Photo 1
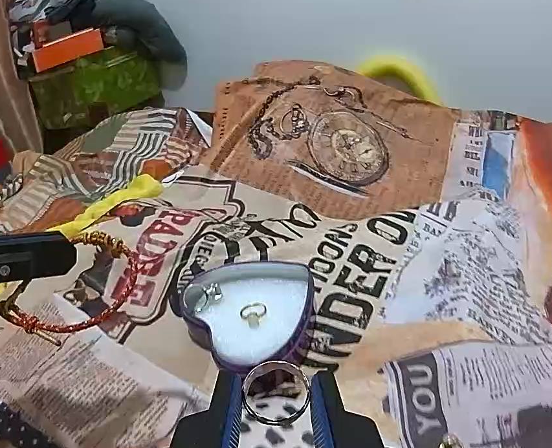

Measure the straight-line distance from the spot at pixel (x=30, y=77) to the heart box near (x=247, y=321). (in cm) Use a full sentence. The segment joining the spot at pixel (x=30, y=77) and the heart box near (x=247, y=321) has a length of 171.2 cm.
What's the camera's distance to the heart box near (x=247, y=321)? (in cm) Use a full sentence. From the viewpoint of this photo, the heart box near (x=247, y=321) is 27.1 cm away.
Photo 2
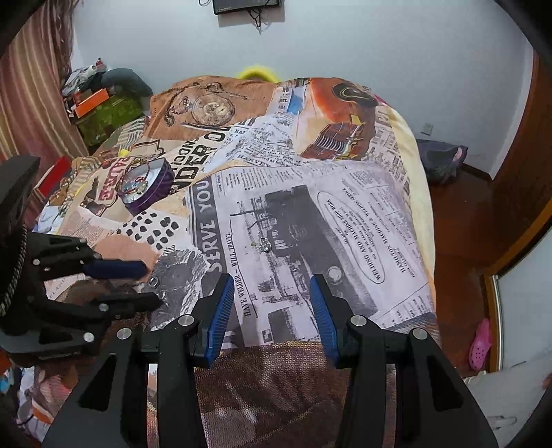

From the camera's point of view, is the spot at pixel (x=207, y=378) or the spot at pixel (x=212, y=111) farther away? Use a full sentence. Between the spot at pixel (x=212, y=111) and the spot at pixel (x=207, y=378), the greater distance from the camera belongs to the spot at pixel (x=212, y=111).
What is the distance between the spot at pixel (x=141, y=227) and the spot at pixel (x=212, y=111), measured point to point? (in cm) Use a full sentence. Measured in 3D, the distance from the spot at pixel (x=141, y=227) to the spot at pixel (x=212, y=111) is 47.8 cm.
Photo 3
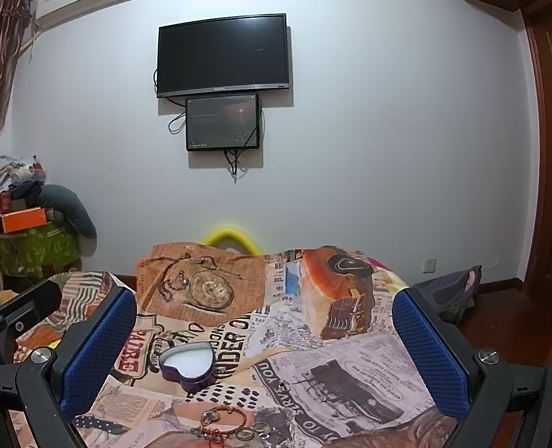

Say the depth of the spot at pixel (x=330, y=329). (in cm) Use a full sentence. The camera sees the spot at pixel (x=330, y=329) at a depth of 63.3 cm.
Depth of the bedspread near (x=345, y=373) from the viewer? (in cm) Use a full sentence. The z-distance from the camera to the bedspread near (x=345, y=373) is 44.6 cm.
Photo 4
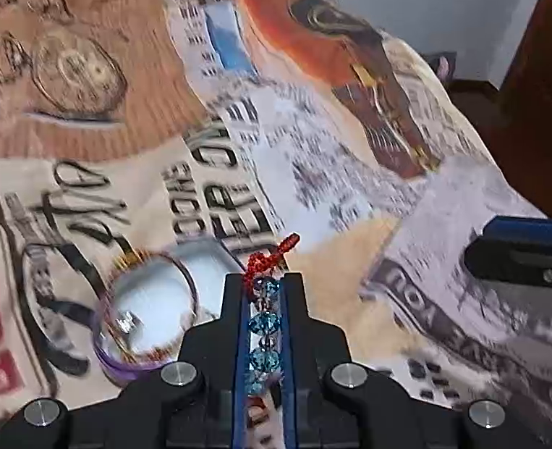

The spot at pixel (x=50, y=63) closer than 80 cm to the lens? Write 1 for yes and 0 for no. 1
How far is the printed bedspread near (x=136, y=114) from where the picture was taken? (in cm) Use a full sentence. The camera sees the printed bedspread near (x=136, y=114) at a depth of 50.0 cm.
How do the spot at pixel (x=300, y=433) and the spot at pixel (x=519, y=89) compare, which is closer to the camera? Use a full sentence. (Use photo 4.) Checking the spot at pixel (x=300, y=433) against the spot at pixel (x=519, y=89), the one with less depth is the spot at pixel (x=300, y=433).
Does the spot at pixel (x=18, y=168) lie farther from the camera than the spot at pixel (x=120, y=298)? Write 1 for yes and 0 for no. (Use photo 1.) 1
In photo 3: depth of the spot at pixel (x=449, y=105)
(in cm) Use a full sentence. The spot at pixel (x=449, y=105) appears at a camera distance of 148.2 cm.
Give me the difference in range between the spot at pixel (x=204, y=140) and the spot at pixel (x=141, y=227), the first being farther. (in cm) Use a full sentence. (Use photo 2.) From the camera, the spot at pixel (x=204, y=140) is more distant than the spot at pixel (x=141, y=227) by 15.7 cm.
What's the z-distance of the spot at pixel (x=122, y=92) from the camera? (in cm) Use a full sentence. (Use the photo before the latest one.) The camera sees the spot at pixel (x=122, y=92) at a depth of 152.6 cm.
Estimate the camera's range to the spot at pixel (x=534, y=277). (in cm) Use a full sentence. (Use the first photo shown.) From the lens, the spot at pixel (x=534, y=277) is about 34.0 cm away.
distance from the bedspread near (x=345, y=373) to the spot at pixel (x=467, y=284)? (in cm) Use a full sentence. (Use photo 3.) The 3D distance between the bedspread near (x=345, y=373) and the spot at pixel (x=467, y=284) comes to 134.1 cm.
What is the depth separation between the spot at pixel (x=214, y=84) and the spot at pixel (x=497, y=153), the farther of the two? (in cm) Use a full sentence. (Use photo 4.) Measured from the camera, the spot at pixel (x=497, y=153) sits behind the spot at pixel (x=214, y=84) by 116.8 cm.
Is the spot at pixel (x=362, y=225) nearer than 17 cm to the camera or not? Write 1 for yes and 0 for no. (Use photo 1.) 0
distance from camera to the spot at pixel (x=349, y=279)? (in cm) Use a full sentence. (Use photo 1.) The photo places the spot at pixel (x=349, y=279) at a depth of 33.1 cm.
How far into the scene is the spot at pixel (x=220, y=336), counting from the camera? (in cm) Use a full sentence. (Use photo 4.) The photo places the spot at pixel (x=220, y=336) at a depth of 9.5 cm.
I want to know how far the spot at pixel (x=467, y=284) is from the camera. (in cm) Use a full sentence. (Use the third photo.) Looking through the camera, the spot at pixel (x=467, y=284) is about 140.5 cm away.
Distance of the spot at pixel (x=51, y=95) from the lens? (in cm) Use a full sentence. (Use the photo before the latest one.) Looking through the camera, the spot at pixel (x=51, y=95) is about 152.7 cm away.
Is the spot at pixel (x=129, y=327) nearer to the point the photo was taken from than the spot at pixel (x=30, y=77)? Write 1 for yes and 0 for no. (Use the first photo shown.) 1
